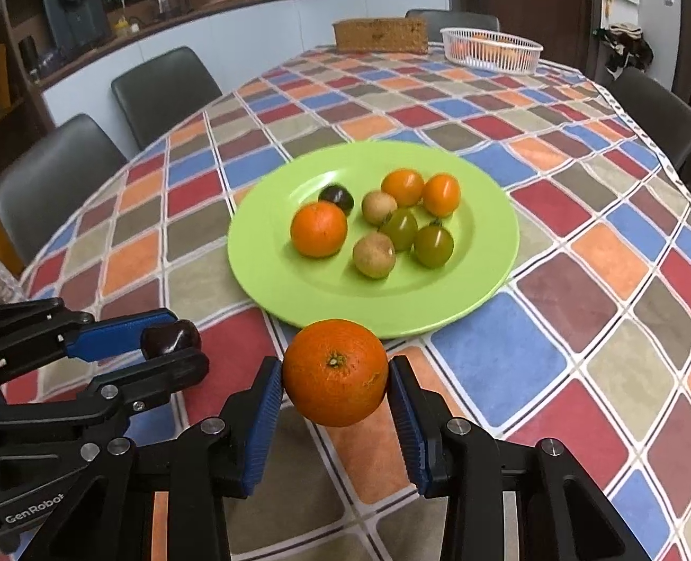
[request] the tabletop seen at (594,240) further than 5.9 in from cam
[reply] Yes.
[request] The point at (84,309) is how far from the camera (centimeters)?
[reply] ~23.2 cm.
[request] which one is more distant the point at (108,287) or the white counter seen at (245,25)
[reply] The white counter seen at (245,25).
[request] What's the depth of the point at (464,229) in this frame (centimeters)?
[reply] ~23.1 cm.
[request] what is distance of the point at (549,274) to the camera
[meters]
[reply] ~0.204 m.
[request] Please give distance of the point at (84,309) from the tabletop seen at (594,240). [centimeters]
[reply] ~46.1 cm.
